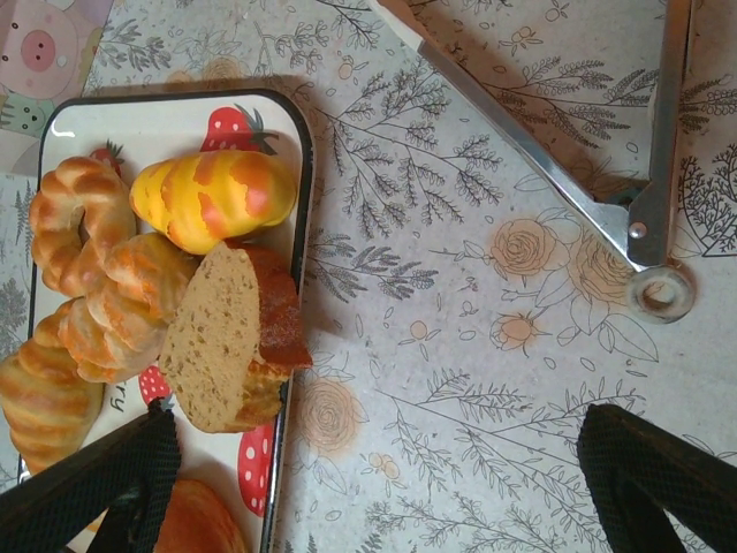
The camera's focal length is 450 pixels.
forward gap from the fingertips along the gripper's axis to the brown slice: 137 mm.
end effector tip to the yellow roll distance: 185 mm.
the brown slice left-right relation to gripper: Left.
